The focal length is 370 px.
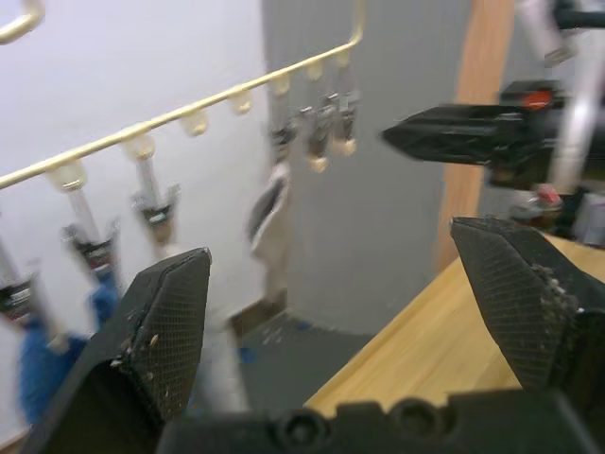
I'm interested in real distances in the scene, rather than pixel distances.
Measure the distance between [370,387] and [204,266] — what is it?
27.1cm

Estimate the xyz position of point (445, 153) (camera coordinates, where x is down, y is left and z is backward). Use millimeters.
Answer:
(-39, -75, -199)

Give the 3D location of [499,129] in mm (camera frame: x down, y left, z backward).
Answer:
(-47, -94, -179)

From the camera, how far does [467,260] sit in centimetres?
10.1

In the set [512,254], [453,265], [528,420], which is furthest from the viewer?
[453,265]

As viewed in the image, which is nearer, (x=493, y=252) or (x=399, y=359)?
(x=493, y=252)

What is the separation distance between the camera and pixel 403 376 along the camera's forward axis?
1.110 feet

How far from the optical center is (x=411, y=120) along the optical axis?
0.672ft

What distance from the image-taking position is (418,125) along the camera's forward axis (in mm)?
201

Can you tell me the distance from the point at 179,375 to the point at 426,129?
0.566 feet

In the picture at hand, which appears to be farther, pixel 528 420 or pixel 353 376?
pixel 353 376

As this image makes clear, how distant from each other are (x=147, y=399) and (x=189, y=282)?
3.1cm

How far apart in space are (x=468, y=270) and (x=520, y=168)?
109mm

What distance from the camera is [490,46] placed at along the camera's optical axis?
0.414 metres

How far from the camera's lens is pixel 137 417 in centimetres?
6.7

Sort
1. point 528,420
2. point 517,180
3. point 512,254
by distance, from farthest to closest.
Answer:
point 517,180 → point 512,254 → point 528,420

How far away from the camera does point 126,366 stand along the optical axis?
61mm

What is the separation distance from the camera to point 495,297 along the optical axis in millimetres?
85

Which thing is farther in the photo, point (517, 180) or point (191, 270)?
point (517, 180)

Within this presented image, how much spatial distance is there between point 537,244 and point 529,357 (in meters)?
0.023

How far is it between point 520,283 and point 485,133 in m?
0.132

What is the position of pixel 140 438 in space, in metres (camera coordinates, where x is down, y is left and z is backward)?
(0.038, 0.030, -0.068)

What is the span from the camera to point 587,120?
158 mm
